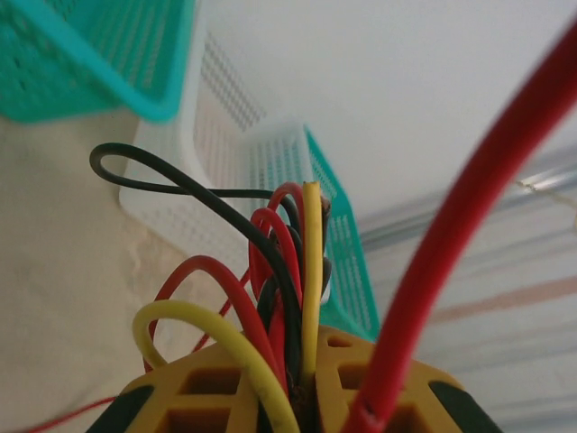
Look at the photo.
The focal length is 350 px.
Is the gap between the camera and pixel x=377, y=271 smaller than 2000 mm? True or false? true
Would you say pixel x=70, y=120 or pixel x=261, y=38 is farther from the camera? pixel x=261, y=38
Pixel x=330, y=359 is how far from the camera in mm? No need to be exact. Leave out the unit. 72
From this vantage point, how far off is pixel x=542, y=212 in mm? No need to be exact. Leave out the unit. 821
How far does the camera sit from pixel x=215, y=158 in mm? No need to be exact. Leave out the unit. 480
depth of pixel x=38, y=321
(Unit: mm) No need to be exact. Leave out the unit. 208
